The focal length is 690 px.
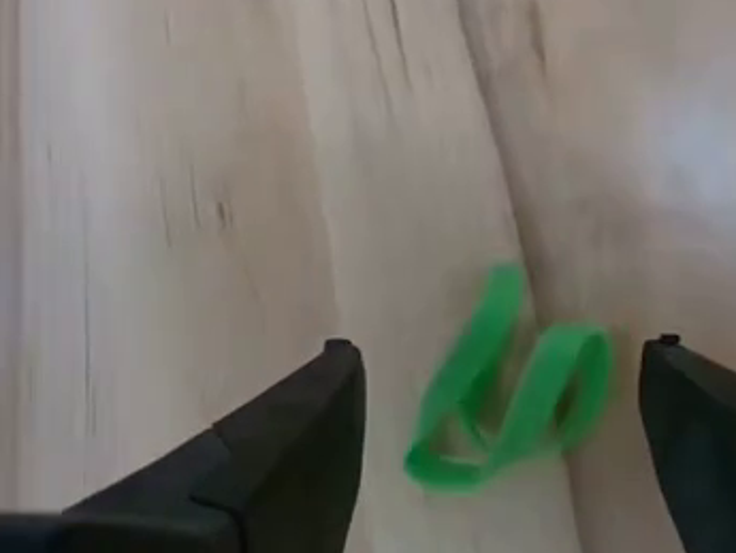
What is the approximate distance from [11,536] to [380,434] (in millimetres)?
92

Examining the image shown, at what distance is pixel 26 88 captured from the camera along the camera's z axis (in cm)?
13.5

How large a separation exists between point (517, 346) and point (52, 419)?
8.8cm

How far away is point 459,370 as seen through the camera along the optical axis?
120 mm

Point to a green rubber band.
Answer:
(540, 378)

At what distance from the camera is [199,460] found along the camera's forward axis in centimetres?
7.0

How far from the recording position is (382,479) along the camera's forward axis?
126 mm

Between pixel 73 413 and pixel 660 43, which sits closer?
pixel 660 43

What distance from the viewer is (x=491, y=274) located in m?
0.121

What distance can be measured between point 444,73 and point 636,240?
45 mm

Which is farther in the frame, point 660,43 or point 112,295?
point 112,295

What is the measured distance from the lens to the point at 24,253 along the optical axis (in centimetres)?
13.7

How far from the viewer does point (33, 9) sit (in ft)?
0.440

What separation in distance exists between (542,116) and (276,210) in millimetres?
51

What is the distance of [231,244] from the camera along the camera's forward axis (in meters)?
0.129

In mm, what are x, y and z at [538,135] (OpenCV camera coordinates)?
(30, -25, 118)

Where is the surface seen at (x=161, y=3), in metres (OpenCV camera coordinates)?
(-0.038, -0.050, 0.130)
